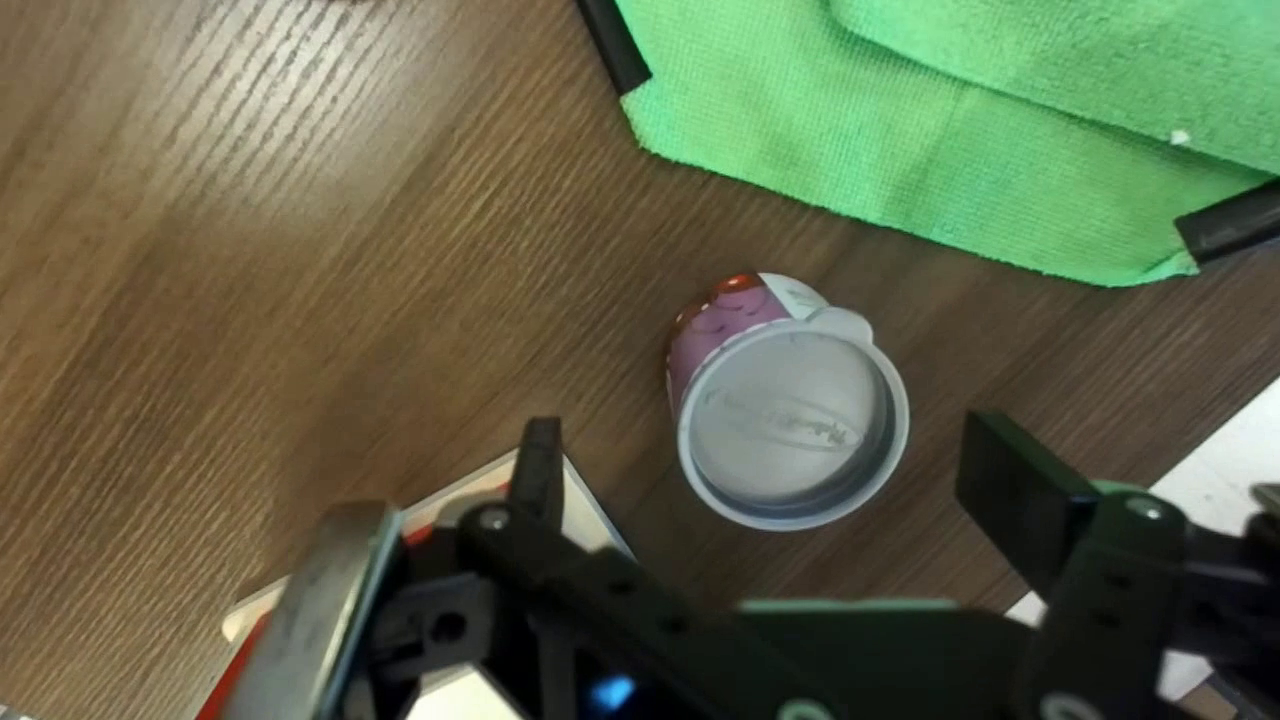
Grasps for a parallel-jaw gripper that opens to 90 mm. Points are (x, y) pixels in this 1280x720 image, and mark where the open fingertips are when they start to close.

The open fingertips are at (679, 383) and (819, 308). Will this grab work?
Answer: No

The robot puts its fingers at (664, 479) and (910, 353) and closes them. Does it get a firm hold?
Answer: Yes

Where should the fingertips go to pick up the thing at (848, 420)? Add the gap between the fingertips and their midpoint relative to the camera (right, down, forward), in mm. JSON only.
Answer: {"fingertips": [[648, 444], [892, 325]], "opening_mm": 87, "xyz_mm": [41, 8, 236]}

